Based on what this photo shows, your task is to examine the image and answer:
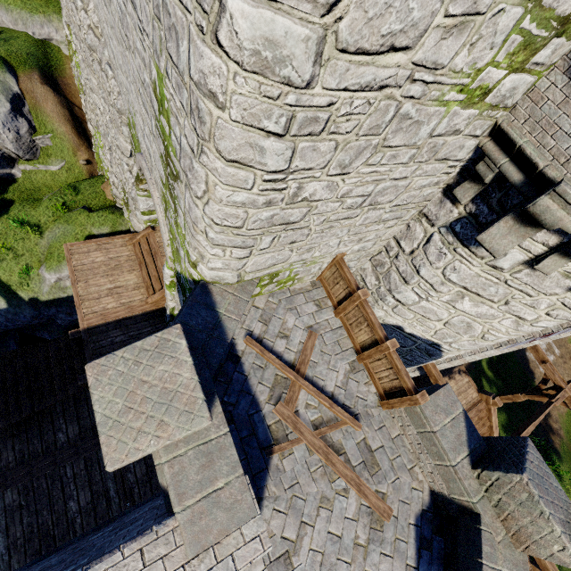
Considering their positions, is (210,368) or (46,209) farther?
(46,209)

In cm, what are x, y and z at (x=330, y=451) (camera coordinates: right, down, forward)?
(88, 326, 559)

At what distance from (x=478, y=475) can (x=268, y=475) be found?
3772 millimetres

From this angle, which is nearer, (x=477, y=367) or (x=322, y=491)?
(x=322, y=491)

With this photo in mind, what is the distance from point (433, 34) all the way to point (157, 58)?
3.28m

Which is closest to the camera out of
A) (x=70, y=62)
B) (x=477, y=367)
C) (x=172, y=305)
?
(x=172, y=305)

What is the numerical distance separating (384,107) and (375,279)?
5.35 m

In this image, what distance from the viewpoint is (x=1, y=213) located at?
10828mm

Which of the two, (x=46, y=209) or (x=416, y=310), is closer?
(x=416, y=310)

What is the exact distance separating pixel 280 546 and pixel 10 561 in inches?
330

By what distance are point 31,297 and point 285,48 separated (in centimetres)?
1345

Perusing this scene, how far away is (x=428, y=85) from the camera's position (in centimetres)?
299

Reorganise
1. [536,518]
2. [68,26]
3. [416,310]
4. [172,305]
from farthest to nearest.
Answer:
[68,26] > [172,305] > [416,310] > [536,518]

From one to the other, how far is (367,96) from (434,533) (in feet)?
24.7

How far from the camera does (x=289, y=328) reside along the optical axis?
21.6ft

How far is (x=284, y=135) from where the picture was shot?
9.11 feet

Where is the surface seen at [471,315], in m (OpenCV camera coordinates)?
(4.47, 0.72, 6.86)

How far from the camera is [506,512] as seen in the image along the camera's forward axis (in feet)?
15.9

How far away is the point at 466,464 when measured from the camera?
5.28 m

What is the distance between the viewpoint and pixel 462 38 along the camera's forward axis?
2652mm

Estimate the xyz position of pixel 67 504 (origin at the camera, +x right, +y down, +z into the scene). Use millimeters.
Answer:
(-6423, 6449, 8406)

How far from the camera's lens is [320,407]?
19.7 ft

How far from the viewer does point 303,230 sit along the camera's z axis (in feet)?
15.5
